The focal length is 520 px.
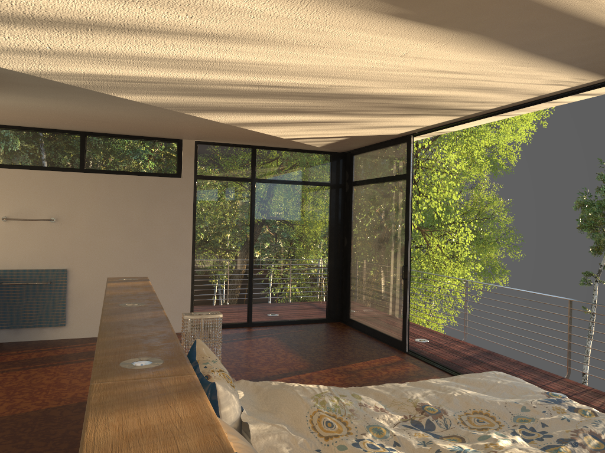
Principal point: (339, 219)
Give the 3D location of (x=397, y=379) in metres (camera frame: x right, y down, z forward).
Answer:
(0.55, 1.52, 4.92)

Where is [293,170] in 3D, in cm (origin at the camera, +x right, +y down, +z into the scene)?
(-64, -69, 737)

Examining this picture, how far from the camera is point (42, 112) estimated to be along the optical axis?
11.9 ft

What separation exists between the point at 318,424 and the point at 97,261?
5073 millimetres

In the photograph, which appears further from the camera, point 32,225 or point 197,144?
point 197,144

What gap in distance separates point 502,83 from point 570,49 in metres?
0.74

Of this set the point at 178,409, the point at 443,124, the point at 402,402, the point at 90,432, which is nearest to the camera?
the point at 90,432

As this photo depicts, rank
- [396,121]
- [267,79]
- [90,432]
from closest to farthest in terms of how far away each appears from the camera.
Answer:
[90,432] < [267,79] < [396,121]

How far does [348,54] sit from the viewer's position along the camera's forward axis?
204 cm

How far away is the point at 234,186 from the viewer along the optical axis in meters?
7.05

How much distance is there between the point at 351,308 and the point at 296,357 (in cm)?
183

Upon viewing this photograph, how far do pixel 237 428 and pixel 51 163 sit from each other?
5326 millimetres

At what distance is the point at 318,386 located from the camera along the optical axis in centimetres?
256

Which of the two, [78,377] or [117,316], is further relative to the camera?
[78,377]

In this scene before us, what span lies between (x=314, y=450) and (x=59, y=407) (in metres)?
2.93

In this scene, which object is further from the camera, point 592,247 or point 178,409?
point 592,247

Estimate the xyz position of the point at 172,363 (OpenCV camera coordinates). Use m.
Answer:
(-0.57, 0.50, 1.80)

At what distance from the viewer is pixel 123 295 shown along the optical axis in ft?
10.8

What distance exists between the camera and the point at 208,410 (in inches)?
53.6

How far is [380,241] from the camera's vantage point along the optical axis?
6.58 m

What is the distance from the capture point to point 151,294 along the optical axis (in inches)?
132

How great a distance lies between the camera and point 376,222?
22.0ft

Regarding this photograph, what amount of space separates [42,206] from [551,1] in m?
6.06
